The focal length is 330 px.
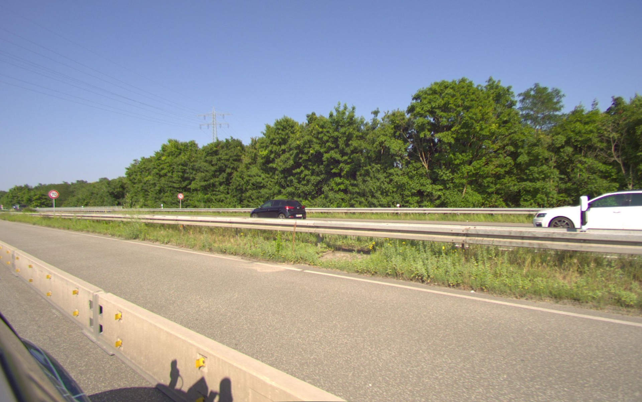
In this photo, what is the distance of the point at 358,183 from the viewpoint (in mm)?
28684

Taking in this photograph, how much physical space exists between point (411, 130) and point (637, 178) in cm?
1485

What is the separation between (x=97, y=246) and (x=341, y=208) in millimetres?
20137

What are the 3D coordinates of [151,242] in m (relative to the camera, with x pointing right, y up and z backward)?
(-6.73, -1.70, -13.65)

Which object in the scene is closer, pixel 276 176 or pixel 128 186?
pixel 276 176

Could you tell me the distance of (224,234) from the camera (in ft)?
39.6

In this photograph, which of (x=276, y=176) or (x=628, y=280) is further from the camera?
(x=276, y=176)

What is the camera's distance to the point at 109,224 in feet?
61.2

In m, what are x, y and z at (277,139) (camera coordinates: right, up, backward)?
(-4.24, 6.43, -36.96)

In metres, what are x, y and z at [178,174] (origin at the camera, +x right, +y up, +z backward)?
(-19.22, 3.44, -46.59)

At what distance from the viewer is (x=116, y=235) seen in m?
16.3

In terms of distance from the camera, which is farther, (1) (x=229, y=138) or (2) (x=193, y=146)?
(2) (x=193, y=146)

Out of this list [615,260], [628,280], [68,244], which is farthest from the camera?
[68,244]

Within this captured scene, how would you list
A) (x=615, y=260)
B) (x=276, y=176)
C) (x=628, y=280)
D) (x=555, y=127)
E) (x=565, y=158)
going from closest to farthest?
(x=628, y=280) < (x=615, y=260) < (x=565, y=158) < (x=555, y=127) < (x=276, y=176)

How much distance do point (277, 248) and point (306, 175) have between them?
22888 mm

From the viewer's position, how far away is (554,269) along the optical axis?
574cm

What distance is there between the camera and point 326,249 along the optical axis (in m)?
9.42

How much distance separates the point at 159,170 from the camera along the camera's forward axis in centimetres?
5007

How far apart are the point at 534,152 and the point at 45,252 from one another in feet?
84.1

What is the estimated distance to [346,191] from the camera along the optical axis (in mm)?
31476

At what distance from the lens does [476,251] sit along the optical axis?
23.2ft

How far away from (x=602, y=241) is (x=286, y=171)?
3030 cm

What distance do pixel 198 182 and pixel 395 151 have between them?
2672 centimetres
